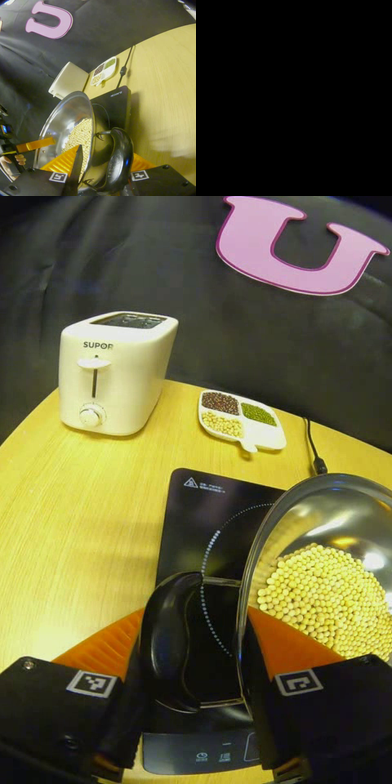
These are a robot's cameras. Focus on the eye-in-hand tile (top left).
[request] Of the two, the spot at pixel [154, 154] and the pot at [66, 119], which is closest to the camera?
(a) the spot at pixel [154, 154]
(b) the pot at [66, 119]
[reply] (a) the spot at pixel [154, 154]
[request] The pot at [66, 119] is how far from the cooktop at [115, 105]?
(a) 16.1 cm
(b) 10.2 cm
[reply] (a) 16.1 cm
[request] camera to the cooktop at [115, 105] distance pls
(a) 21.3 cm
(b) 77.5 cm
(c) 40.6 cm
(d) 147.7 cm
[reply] (a) 21.3 cm
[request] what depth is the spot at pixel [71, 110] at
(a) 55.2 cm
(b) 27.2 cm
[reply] (b) 27.2 cm
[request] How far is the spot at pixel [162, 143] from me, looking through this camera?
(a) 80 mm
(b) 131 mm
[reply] (b) 131 mm
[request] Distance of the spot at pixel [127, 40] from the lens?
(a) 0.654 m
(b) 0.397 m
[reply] (b) 0.397 m
